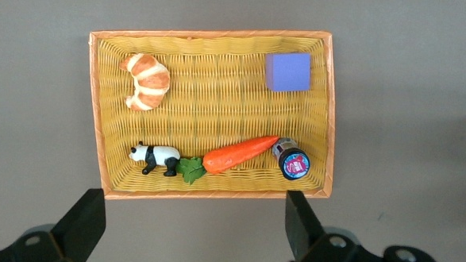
Fingertips to the tray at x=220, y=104: how far?
1) 12.7 cm
2) 7.1 cm
3) 22.7 cm
4) 40.5 cm
4
